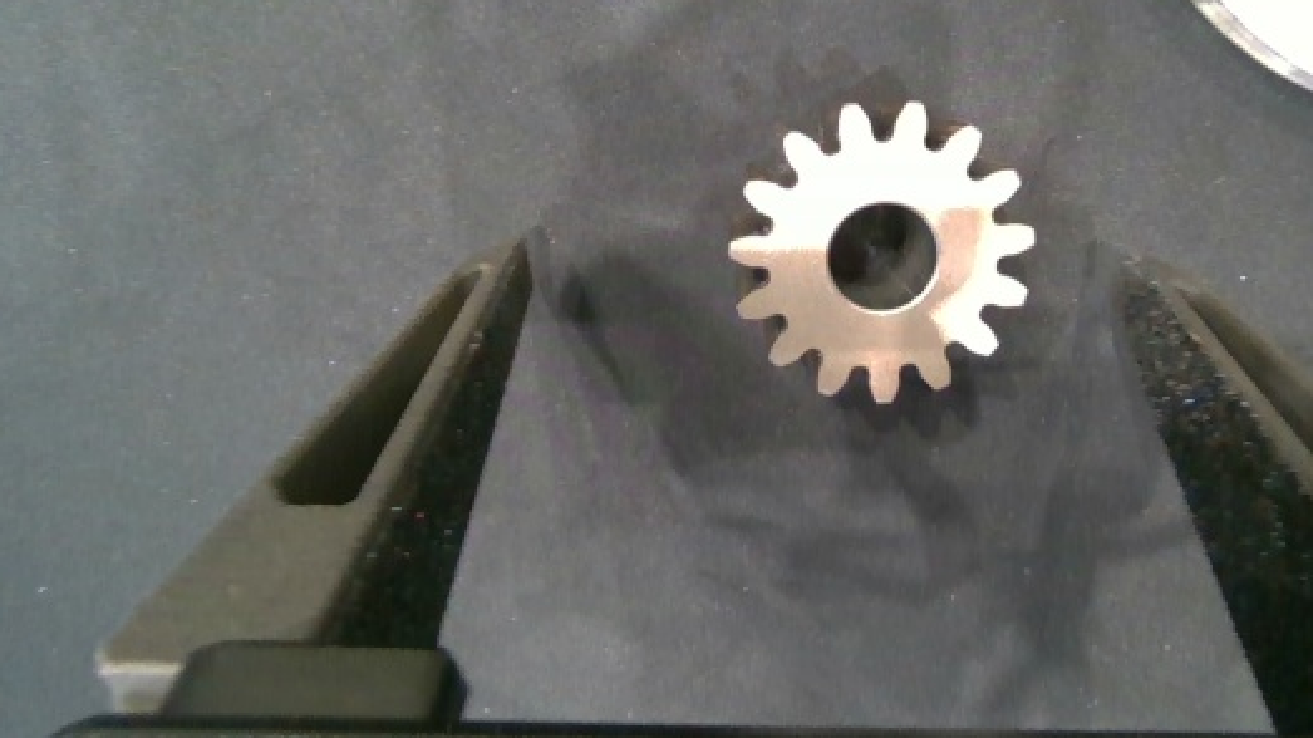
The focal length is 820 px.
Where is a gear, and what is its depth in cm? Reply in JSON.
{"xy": [882, 247], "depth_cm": 12.5}
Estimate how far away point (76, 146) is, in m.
0.13
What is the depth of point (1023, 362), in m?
0.14
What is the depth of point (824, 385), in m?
0.12
